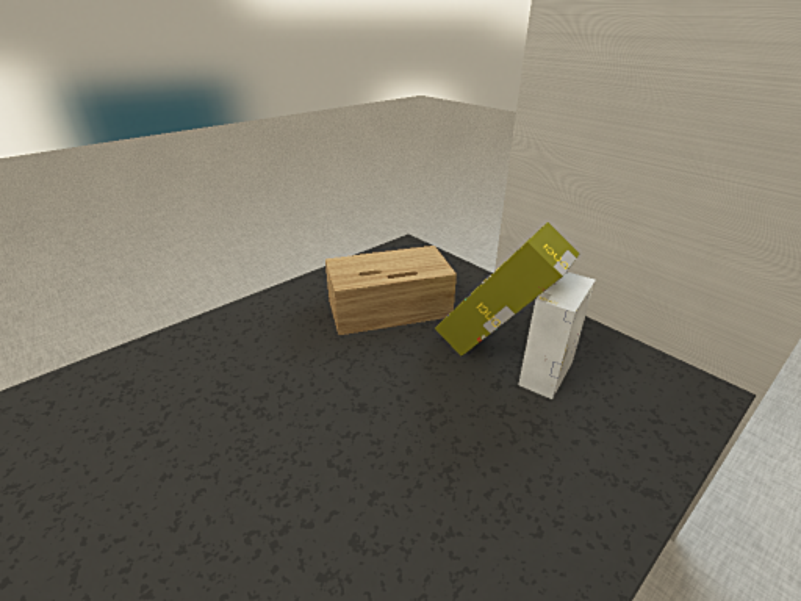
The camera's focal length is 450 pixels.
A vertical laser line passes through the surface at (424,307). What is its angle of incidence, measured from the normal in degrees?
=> 90 deg.
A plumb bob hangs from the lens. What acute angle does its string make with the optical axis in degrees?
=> 57 deg.
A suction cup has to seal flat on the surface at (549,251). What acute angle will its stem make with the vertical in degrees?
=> 34 deg.
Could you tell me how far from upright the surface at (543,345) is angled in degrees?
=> 0 deg.
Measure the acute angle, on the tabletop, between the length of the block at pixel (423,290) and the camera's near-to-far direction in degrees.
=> 74 deg.
